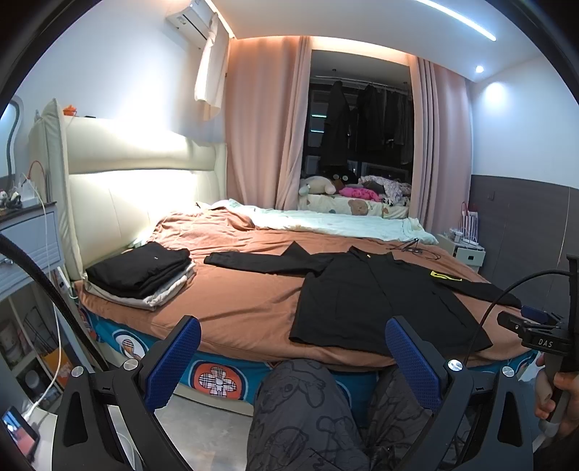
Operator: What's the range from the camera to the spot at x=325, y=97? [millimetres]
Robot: approximately 2320 millimetres
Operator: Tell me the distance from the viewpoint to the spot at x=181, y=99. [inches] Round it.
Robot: approximately 44 inches
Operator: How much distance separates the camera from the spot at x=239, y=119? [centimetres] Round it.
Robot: approximately 169 centimetres
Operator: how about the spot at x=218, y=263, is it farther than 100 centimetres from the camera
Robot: nope
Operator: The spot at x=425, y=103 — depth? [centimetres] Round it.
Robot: approximately 150 centimetres
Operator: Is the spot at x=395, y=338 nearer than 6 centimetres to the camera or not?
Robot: nope
